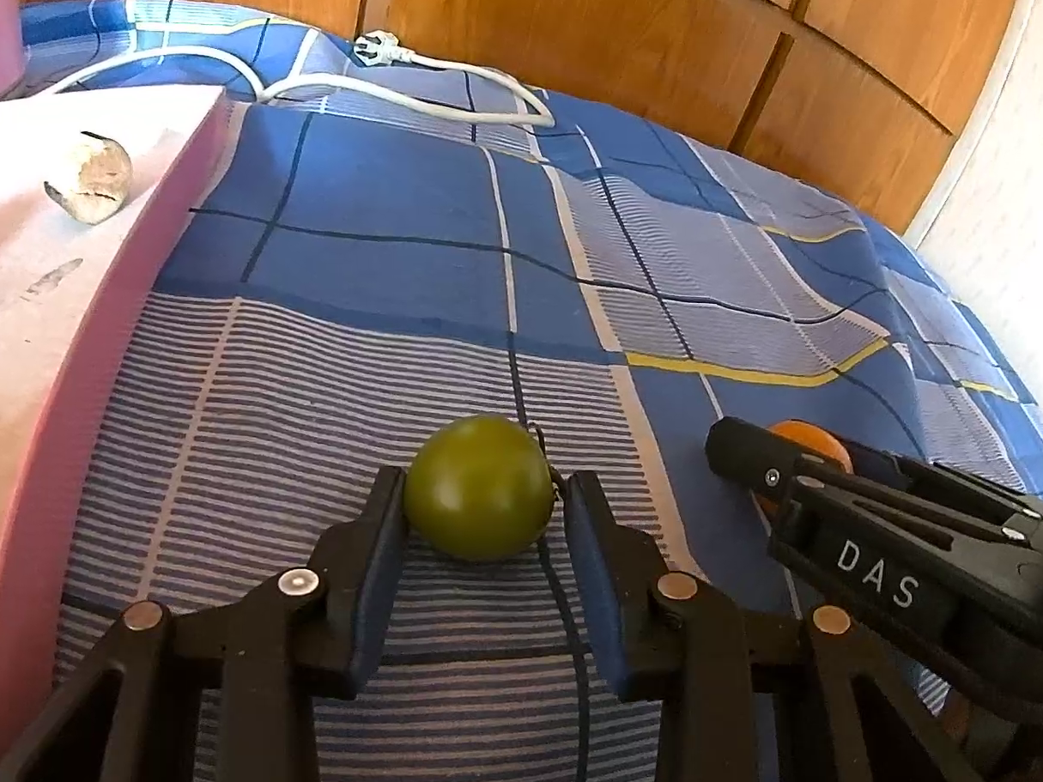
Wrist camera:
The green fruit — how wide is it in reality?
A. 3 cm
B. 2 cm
A.
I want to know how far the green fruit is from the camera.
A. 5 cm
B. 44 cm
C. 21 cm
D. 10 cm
D.
